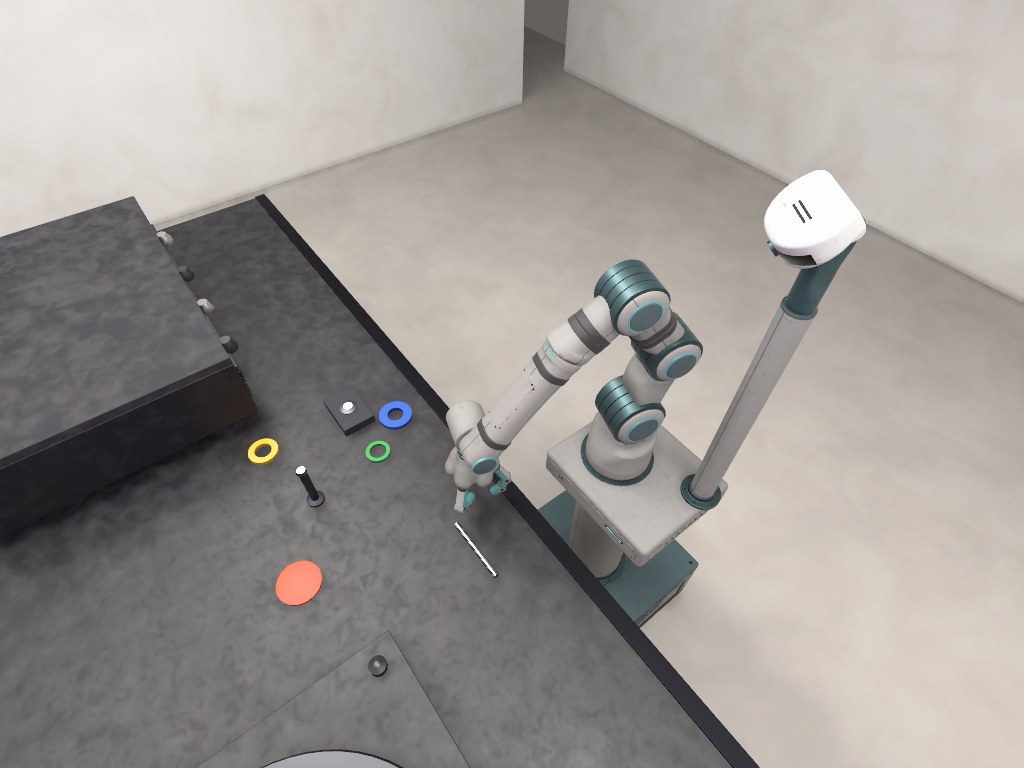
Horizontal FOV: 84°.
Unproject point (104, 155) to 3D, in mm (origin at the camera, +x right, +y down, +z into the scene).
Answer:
(-2227, -1249, 3083)

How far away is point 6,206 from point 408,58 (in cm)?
246.5

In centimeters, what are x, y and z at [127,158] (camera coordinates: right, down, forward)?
(-215.2, -126.2, 315.7)

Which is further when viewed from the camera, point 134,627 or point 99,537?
point 99,537

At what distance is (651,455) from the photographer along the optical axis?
1.30 meters

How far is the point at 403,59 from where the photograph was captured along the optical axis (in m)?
3.77

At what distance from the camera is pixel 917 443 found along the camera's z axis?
246.8cm

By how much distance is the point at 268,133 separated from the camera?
3.53 metres

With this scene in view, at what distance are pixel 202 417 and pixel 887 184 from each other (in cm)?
377.6

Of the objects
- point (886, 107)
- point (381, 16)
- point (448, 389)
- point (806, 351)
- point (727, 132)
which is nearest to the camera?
point (448, 389)

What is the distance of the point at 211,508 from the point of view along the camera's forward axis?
138.1cm

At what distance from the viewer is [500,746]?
1.07m

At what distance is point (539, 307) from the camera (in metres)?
3.01

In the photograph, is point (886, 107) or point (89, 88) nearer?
point (89, 88)

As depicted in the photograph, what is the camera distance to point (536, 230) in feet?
11.35

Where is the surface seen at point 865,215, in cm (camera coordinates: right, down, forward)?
(220.4, -105.0, 351.6)

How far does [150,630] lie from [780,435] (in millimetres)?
2359

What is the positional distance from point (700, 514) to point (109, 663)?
1.29 m

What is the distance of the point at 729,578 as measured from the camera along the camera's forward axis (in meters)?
2.07

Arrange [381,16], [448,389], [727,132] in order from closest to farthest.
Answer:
[448,389] < [381,16] < [727,132]

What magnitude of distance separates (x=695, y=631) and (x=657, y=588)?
0.36 m

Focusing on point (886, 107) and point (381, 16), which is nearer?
point (886, 107)

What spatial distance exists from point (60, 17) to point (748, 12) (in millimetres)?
3745
